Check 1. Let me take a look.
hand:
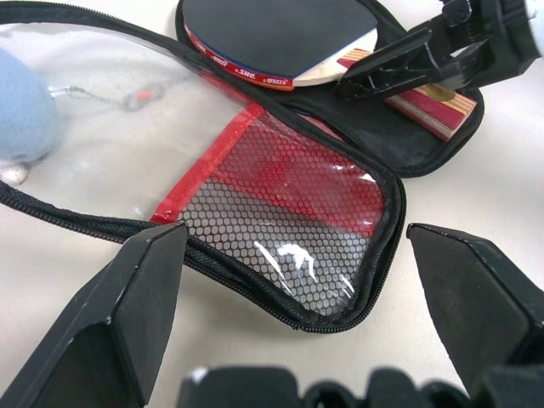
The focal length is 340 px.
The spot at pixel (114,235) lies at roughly 5.1 in from the camera.
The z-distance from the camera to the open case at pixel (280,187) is 7.2 in.
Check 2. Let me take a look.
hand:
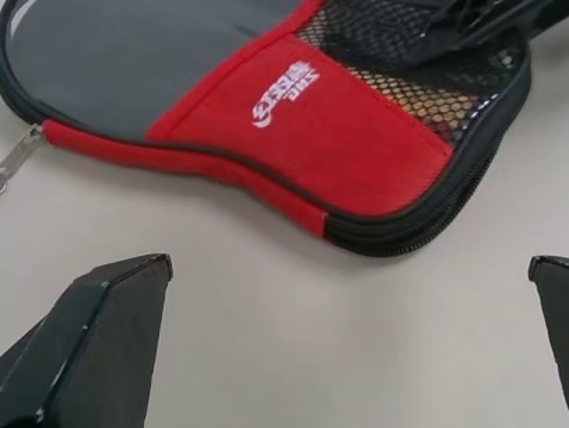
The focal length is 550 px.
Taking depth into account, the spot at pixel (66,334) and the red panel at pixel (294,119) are 6.7 in apart.
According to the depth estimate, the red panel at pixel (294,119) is 8.9 in from the camera.
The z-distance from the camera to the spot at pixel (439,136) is 8.4 in.
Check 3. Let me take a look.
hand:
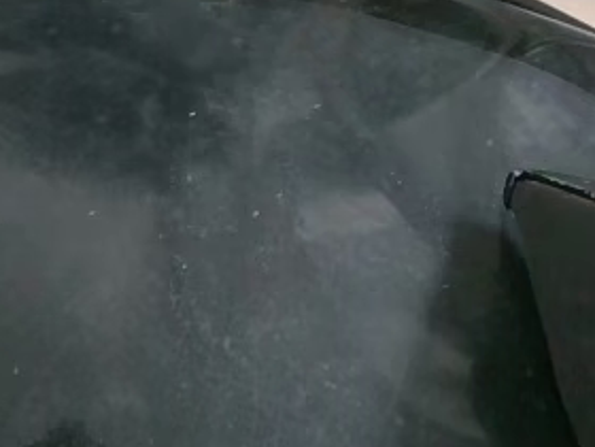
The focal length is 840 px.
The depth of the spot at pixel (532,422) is 3.9 in.
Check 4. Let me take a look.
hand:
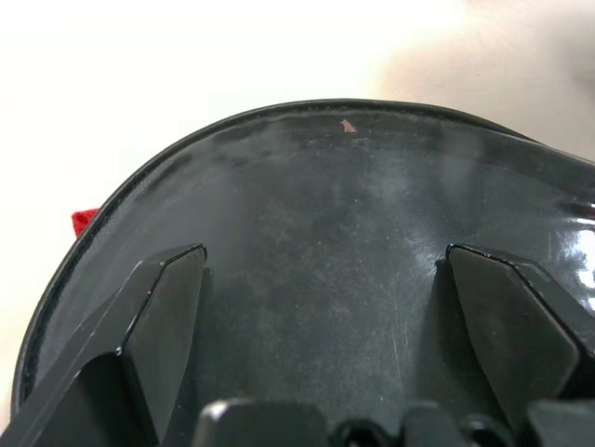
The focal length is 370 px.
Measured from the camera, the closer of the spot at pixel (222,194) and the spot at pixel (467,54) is the spot at pixel (222,194).
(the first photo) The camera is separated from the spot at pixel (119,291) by 2.5 in.
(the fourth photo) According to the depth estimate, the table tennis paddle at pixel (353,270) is 4.2 in from the camera.
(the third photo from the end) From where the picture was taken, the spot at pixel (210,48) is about 10.5 in away.
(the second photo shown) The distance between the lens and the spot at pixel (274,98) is 9.2 in.
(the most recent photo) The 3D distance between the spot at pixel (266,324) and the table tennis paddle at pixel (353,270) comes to 1.1 in.
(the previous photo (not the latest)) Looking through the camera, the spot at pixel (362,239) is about 4.3 in away.
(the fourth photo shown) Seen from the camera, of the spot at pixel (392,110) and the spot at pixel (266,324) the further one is the spot at pixel (392,110).
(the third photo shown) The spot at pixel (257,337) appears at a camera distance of 4.0 in.
